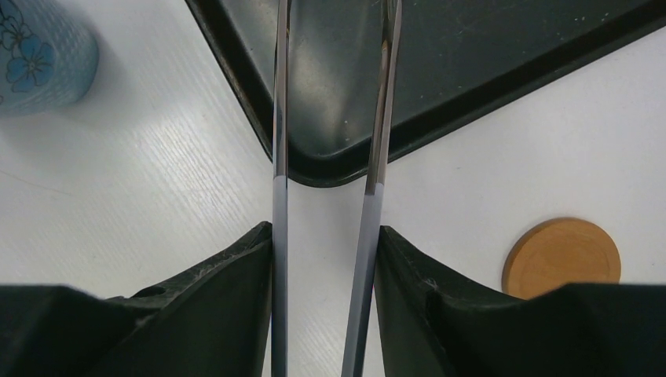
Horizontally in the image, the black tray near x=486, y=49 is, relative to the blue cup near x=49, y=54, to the right.
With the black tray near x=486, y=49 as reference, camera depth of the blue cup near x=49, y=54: closer.
